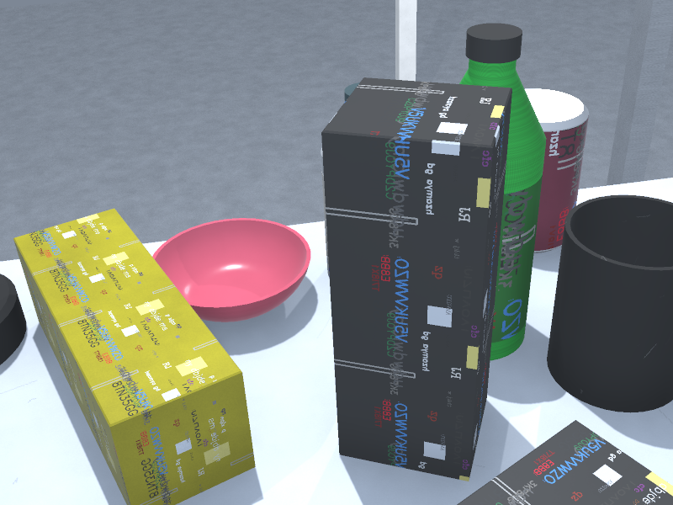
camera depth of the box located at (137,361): 41.7 cm
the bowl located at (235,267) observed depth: 61.1 cm
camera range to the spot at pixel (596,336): 45.1 cm
